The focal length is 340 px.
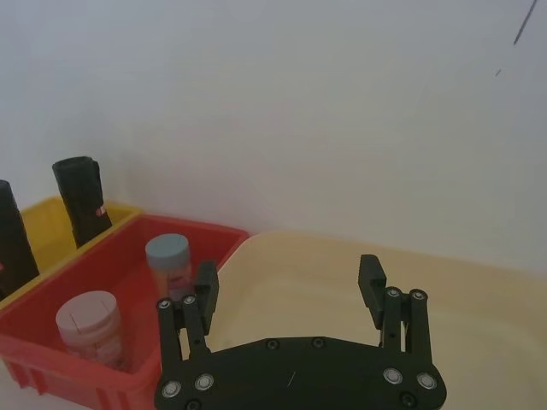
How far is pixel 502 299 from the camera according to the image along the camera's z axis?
14.84 inches

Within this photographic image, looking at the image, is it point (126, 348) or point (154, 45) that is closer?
point (126, 348)

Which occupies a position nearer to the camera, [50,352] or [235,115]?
[50,352]

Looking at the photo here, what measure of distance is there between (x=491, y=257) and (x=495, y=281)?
0.028 m

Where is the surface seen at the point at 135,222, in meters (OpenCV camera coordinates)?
(-0.200, 0.025, 0.480)

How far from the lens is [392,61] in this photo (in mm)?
324

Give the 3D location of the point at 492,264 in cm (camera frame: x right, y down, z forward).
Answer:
(24.3, 6.7, 37.2)

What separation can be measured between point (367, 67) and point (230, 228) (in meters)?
0.263

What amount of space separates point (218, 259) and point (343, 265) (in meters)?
0.172

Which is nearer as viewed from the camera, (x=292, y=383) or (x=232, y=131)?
(x=292, y=383)

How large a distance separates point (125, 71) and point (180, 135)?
0.352ft

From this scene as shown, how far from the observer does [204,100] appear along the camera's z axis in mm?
413

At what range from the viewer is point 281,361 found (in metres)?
0.110

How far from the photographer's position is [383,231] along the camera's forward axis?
40.5 centimetres

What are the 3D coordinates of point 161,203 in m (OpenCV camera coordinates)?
(-0.170, -0.002, 0.505)

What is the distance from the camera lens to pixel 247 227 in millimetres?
472

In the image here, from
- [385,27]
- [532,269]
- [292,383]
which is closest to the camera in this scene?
[292,383]

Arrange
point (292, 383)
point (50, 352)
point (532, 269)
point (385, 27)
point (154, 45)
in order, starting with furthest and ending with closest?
point (154, 45)
point (532, 269)
point (385, 27)
point (50, 352)
point (292, 383)

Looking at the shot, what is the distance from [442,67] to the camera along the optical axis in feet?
1.018

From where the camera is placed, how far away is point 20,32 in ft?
1.511

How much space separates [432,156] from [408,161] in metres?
0.025

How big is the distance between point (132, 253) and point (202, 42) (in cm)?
29.9

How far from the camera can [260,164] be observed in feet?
1.396
